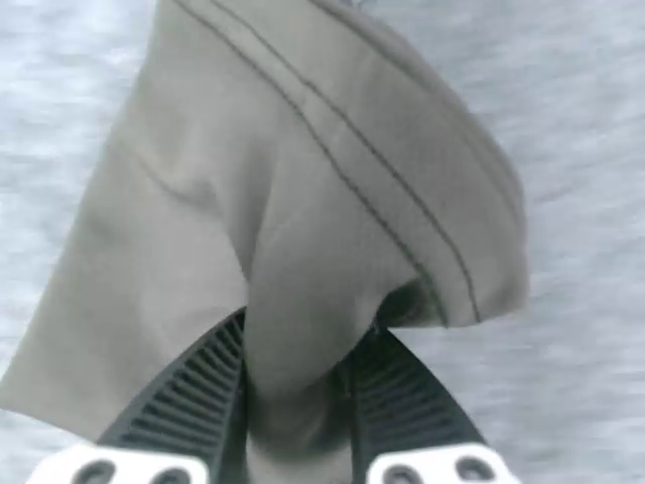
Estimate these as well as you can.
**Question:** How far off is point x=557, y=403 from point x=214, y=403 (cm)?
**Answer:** 14.1 cm

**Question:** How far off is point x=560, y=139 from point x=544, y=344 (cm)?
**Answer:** 7.6 cm

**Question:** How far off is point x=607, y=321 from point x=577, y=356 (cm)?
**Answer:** 1.7 cm

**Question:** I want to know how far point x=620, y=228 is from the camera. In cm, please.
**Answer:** 16.5 cm

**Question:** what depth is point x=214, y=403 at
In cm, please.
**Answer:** 9.1 cm

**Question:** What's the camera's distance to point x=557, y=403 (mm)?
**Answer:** 174 mm

